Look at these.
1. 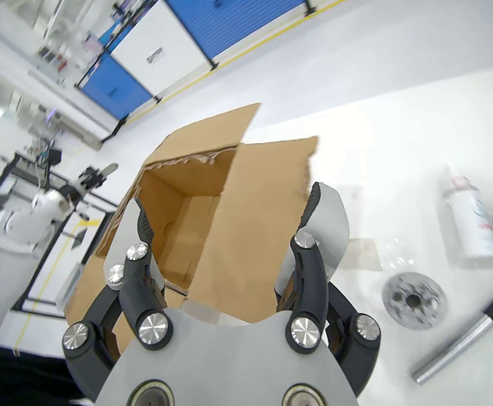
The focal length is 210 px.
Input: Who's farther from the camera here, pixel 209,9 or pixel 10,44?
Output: Pixel 10,44.
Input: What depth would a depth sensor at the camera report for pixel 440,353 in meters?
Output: 0.22 m.
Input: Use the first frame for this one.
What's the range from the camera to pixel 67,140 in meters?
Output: 4.20 m.
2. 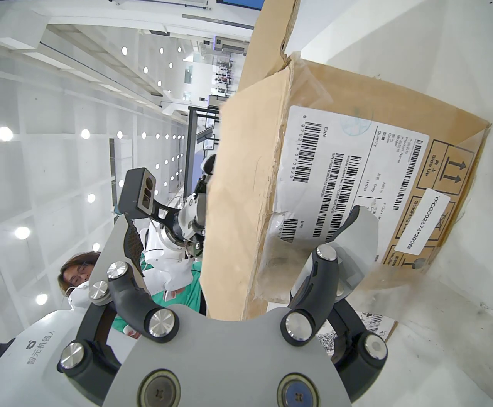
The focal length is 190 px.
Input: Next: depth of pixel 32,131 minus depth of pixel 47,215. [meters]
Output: -0.40 m.
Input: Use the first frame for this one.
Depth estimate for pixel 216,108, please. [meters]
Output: 2.32 m.
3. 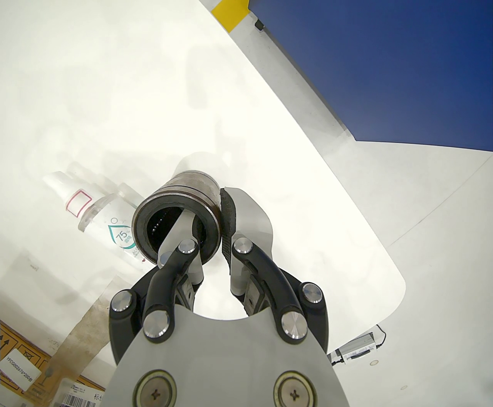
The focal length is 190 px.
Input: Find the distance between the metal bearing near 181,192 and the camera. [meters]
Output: 0.11 m.
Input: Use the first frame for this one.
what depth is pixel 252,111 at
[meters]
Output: 0.37 m.
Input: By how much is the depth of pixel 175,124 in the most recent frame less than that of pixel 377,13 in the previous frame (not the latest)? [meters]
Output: 0.06 m.
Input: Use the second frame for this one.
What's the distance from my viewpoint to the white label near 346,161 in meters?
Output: 0.11 m.
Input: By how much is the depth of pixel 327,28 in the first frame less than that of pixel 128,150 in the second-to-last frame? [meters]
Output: 2.69 m.
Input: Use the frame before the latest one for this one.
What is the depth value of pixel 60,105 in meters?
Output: 2.79 m.
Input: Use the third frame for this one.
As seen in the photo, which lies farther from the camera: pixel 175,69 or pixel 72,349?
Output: Pixel 72,349.
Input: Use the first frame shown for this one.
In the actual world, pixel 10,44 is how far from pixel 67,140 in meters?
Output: 1.94 m.
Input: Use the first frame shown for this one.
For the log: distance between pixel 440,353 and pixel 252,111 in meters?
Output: 0.42 m.
